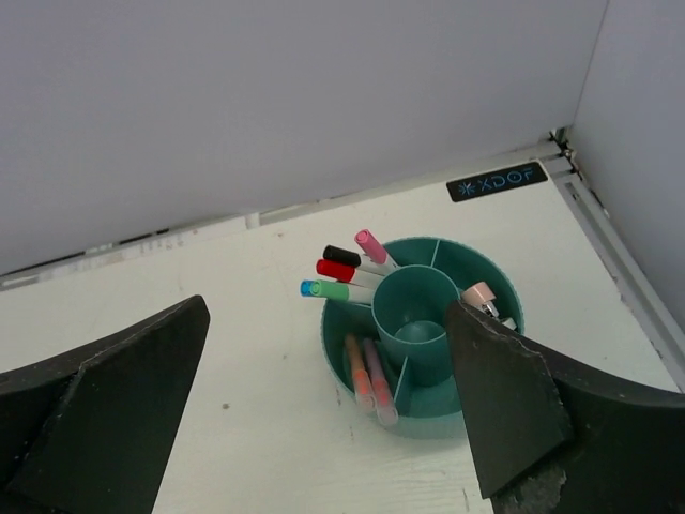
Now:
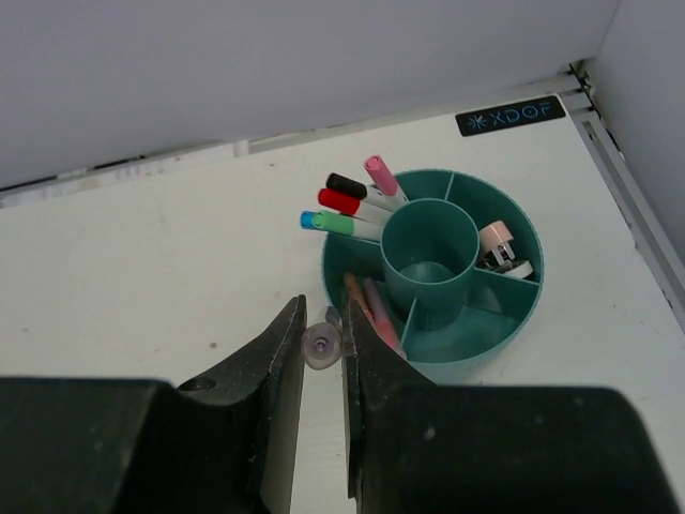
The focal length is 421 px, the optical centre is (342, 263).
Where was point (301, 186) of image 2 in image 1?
[306, 254]
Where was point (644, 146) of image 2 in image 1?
[624, 203]
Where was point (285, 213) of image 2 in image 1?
[292, 280]
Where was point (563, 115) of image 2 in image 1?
[545, 178]
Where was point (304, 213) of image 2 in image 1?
[304, 282]
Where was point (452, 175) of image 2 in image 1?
[437, 241]
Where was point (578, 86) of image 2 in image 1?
[559, 151]
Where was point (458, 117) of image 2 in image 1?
[449, 184]
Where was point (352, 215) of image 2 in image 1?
[348, 282]
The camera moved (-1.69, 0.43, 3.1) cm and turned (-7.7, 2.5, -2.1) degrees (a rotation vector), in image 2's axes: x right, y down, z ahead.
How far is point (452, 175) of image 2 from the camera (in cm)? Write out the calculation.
In image 1: (437, 241)
Lens distortion: small
Corrected for the turn = (437, 241) rotated by (7.7, -2.5, 2.1) degrees = (421, 187)
Shift in x = 421 - 452 = -31 px
Pixels from centre = 421 - 342 = 79 px
Depth = (focal length * move right - pixels from centre * move ahead) / shift = (421 * (-1.69) - 79 * 3.1) / (-31) = (-711.49 - 244.9) / (-31) = -956.39 / (-31) = 30.9 cm
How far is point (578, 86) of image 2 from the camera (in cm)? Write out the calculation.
In image 1: (559, 151)
Lens distortion: small
Corrected for the turn = (559, 151) rotated by (7.7, -2.5, 2.1) degrees = (550, 99)
Shift in x = 550 - 578 = -28 px
Pixels from centre = 550 - 342 = 208 px
Depth = (focal length * move right - pixels from centre * move ahead) / shift = (421 * (-1.69) - 208 * 3.1) / (-28) = (-711.49 - 644.8) / (-28) = -1356.29 / (-28) = 48.4 cm
